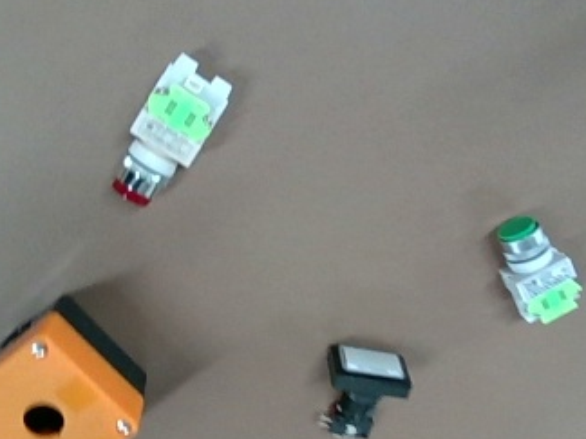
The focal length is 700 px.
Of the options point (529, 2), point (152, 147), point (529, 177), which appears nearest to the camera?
point (152, 147)

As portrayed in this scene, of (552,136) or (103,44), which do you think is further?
(552,136)

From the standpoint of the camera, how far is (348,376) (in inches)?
16.84

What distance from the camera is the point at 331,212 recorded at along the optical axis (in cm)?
43.0

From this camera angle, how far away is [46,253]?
0.416 m

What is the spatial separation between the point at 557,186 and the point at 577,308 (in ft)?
0.287

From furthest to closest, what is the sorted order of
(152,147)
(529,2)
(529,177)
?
(529,177) > (529,2) > (152,147)

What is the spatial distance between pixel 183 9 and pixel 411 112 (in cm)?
14.3

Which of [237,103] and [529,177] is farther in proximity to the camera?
[529,177]

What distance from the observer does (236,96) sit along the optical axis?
40.6cm

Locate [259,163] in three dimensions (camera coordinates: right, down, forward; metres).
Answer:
(-0.020, -0.032, 0.417)

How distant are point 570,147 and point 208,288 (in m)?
0.241

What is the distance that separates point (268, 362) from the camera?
0.450 metres

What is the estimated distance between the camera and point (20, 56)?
387 mm

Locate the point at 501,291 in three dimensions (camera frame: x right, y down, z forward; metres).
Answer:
(0.138, 0.048, 0.457)

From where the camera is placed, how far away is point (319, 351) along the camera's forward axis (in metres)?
0.452

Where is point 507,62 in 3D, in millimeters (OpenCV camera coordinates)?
(127, -93, 419)

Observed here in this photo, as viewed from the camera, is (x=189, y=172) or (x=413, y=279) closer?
(x=189, y=172)

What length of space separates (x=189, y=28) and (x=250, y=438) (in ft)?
0.862

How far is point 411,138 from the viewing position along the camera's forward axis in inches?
16.70

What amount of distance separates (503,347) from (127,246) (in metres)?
0.256

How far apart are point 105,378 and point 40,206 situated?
0.106m

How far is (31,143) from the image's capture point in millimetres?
399
